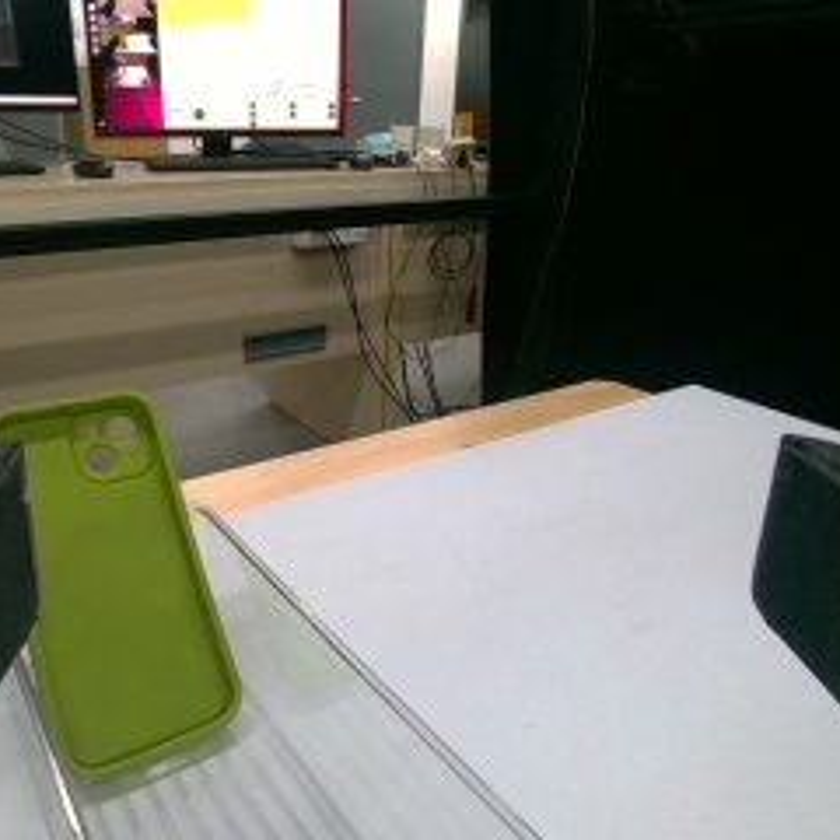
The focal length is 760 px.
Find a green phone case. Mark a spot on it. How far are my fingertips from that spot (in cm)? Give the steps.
Where the fingertips would meet: at (378, 469), depth ≈ 11.4 cm
Green phone case: at (134, 666), depth ≈ 31.1 cm
Forward = object depth − fingertip depth = 31.1 − 11.4 = 19.7 cm
Right of the fingertips ≈ -8.3 cm
Down from the fingertips ≈ 9.4 cm
Total distance = √(forward² + right² + down²) = √(19.7² + (-8.3)² + 9.4²) = 23.4 cm
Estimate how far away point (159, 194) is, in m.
1.448
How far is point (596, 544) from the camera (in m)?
0.462
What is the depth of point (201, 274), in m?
1.574
